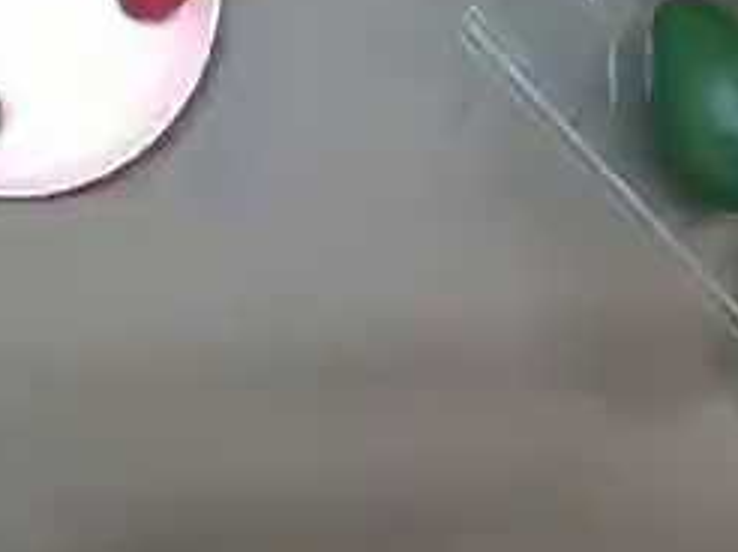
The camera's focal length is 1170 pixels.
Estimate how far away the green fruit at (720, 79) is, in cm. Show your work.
Real size ~ 8.5 cm
Endpoints: (720, 7), (720, 208)
Apparent size = 208 - 7 = 201 px
Distance = focal length * real size / apparent size = 1170 * 8.5 / 201 = 49.5 cm
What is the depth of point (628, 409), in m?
0.60
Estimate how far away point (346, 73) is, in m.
0.56
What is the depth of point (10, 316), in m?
0.59
